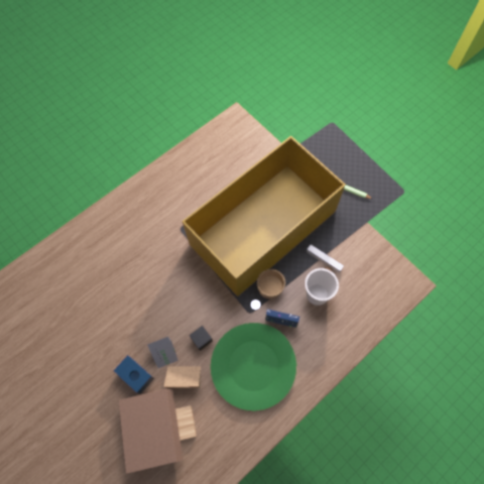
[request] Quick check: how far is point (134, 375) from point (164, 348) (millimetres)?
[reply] ~90 millimetres
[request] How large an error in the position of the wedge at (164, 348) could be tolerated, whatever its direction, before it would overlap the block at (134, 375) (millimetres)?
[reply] ~22 millimetres
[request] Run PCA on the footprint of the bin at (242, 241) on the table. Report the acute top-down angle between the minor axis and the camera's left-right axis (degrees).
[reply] ~50°
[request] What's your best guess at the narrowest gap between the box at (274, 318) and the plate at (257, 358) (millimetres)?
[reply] ~11 millimetres
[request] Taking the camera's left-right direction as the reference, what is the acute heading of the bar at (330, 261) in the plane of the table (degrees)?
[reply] ~36°
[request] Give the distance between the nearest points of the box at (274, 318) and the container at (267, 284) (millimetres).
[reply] ~39 millimetres
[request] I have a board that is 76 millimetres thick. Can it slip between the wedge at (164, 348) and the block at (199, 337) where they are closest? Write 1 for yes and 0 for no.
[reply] 0
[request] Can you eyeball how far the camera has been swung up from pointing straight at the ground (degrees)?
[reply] ~23°
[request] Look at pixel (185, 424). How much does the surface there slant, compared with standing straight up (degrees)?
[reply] ~90°
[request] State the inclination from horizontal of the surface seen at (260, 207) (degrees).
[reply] ~0°
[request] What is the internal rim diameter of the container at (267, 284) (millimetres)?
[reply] ~64 millimetres
